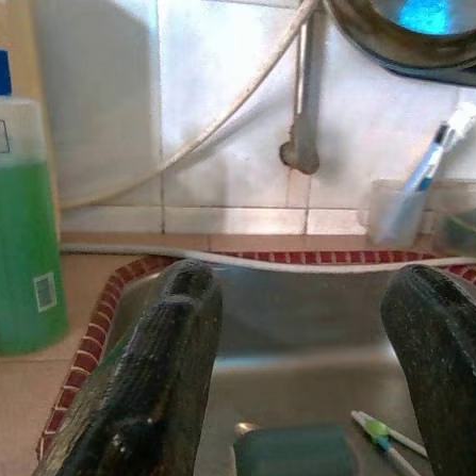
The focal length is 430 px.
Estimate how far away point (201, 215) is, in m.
0.555
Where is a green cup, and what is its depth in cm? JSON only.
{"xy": [296, 469], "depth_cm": 33.7}
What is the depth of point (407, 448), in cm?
45.1
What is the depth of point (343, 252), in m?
0.538
